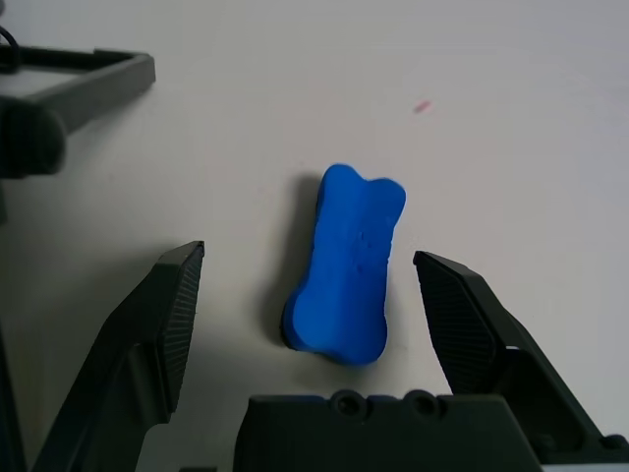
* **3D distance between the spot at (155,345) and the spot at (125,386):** 9 millimeters
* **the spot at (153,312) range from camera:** 83 millimeters
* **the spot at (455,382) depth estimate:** 105 millimeters
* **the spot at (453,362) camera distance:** 107 millimeters
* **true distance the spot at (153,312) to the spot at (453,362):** 80 millimeters
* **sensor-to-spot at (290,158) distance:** 161 millimeters
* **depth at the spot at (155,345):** 77 millimeters
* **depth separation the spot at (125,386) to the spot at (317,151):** 90 millimeters
